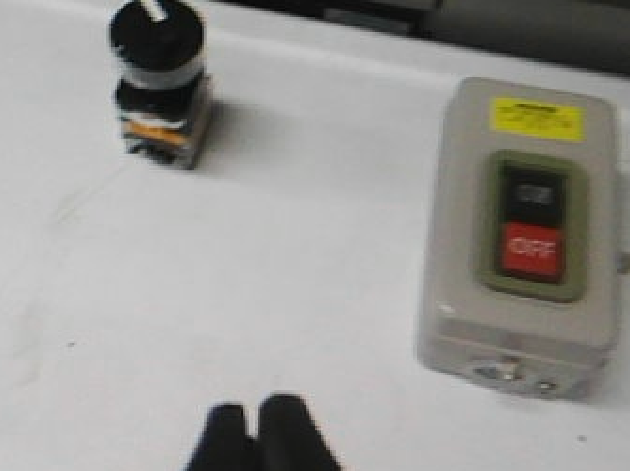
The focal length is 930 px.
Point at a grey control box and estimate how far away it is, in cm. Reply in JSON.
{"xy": [521, 281], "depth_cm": 29.5}
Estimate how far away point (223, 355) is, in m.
0.34
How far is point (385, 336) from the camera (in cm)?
34.1
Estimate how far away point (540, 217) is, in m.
0.31
